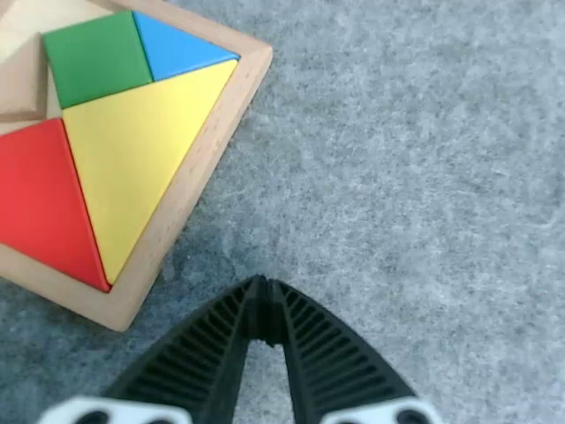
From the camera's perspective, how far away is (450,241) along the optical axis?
14.9cm

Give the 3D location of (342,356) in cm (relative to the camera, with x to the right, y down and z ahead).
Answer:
(1.1, 3.3, 9.2)

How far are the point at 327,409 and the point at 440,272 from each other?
8.4cm

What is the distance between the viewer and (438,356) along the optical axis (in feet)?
0.455

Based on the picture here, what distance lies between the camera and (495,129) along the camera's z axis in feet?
0.530

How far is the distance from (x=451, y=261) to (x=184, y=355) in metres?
0.102

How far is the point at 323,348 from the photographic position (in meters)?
0.094

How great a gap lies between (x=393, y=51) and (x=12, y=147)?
0.151m

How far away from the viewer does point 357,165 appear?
15.5cm

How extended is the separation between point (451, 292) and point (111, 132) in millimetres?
136

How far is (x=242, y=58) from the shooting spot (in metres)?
0.155

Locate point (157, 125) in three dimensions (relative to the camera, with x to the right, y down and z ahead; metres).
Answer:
(-0.050, -0.032, 0.146)

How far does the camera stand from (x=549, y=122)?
16.3 cm

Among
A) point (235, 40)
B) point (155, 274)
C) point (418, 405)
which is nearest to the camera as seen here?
point (418, 405)

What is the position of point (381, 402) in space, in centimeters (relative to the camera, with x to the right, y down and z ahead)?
(1.8, 3.8, 7.9)

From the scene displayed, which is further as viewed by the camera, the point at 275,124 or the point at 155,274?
the point at 275,124

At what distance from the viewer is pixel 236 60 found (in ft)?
0.508

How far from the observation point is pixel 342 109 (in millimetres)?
161

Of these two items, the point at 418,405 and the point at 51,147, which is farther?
the point at 51,147

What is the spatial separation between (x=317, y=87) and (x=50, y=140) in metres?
0.102

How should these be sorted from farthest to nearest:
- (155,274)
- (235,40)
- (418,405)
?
(235,40) → (155,274) → (418,405)

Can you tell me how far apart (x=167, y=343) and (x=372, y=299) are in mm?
77
